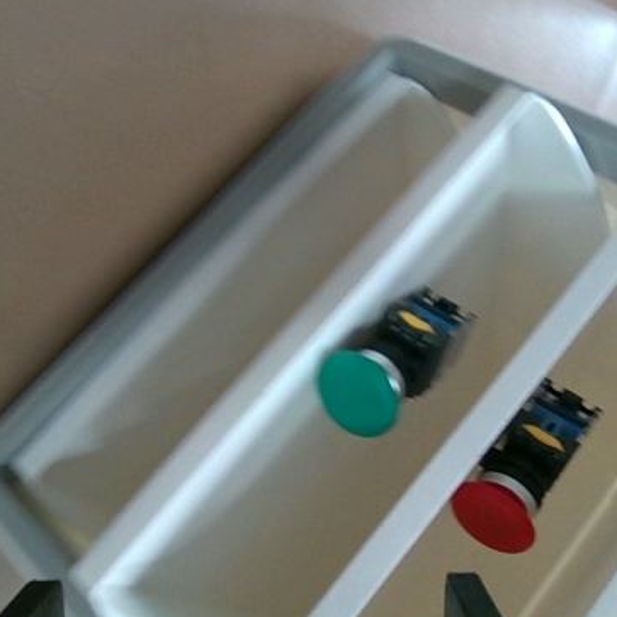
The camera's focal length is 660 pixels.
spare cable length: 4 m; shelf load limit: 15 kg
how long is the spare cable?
4 m
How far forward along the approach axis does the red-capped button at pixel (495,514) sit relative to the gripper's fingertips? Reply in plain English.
The red-capped button at pixel (495,514) is 10.0 centimetres ahead.
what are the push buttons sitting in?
they're in a light-coloured bin split into sections by white dividers.
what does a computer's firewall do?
filters network traffic
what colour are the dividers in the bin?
the dividers are white.
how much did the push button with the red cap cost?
i can't tell its price from the photo.
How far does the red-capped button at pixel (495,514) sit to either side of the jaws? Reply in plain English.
Roughly 8.9 centimetres to the right.
